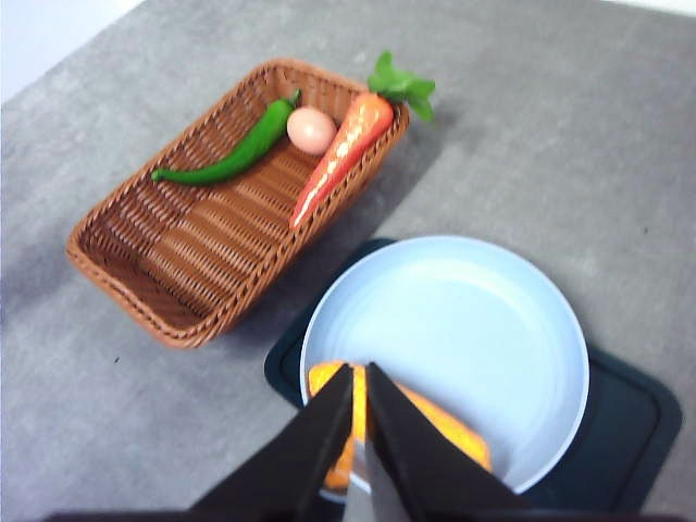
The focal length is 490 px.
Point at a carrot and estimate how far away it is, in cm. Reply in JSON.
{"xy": [368, 119], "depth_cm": 42.4}
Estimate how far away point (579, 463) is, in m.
0.32
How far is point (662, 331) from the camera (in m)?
0.36
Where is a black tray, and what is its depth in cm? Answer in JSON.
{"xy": [607, 470], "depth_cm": 31.4}
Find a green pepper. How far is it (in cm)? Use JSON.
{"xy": [269, 127], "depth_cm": 50.2}
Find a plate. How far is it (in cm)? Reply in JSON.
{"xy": [462, 321], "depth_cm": 38.3}
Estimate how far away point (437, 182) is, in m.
0.47
